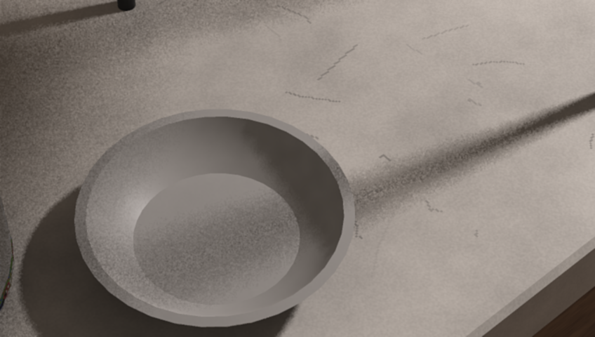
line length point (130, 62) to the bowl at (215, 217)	0.073 m
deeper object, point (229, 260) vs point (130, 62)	point (130, 62)
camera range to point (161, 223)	0.331 m
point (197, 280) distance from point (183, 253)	0.010 m
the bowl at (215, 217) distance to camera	0.333 m
